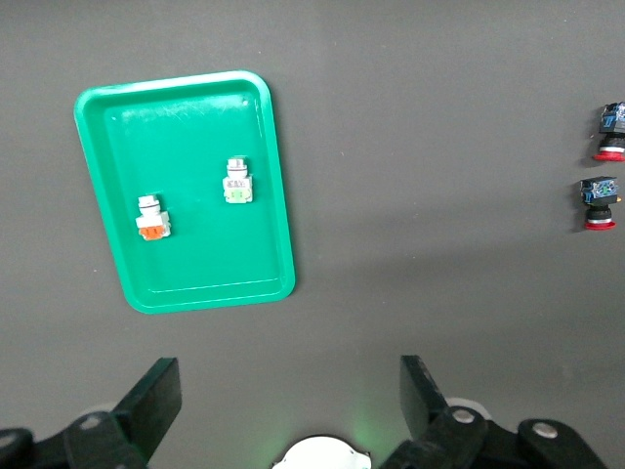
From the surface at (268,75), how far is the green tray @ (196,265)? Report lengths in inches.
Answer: Approximately 11.8 inches.
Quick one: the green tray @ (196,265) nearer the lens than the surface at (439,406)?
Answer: No.
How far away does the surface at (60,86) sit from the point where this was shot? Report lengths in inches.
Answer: Approximately 20.2 inches.
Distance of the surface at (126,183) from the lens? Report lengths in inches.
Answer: Approximately 21.7 inches.
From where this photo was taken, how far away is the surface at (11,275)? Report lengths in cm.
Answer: Approximately 59.1 centimetres.
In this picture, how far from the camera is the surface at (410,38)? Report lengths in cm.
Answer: Approximately 50.3 centimetres.
